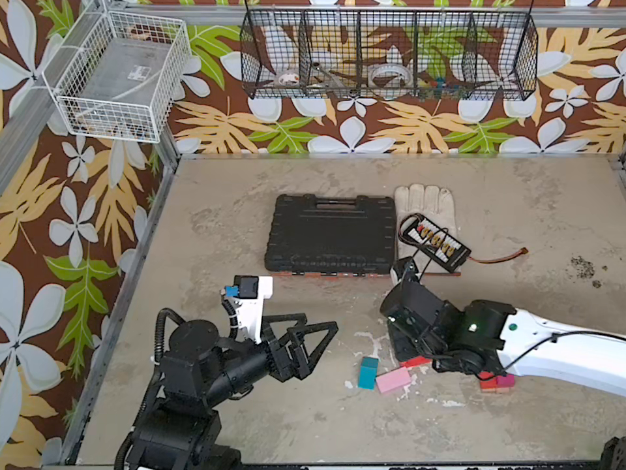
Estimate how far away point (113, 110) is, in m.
0.78
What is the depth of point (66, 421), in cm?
85.4
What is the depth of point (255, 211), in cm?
112.1
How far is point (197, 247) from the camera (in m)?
1.07
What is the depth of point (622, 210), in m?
1.13
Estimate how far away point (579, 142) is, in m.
1.24
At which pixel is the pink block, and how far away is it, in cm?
(396, 378), 86.7 cm
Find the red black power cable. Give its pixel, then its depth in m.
(524, 250), 1.046 m
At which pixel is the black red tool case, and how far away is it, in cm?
(306, 235), 101.2 cm
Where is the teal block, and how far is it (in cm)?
(366, 379), 86.9 cm
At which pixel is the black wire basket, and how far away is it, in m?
(361, 44), 0.982 m
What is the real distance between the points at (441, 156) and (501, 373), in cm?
77.3
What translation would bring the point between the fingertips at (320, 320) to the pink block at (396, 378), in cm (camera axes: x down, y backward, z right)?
14.1, -14.9, 12.1
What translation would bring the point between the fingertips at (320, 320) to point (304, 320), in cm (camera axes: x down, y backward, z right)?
0.8, -3.7, -3.0
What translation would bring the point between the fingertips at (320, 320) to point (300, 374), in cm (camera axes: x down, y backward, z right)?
4.6, 9.6, -1.4
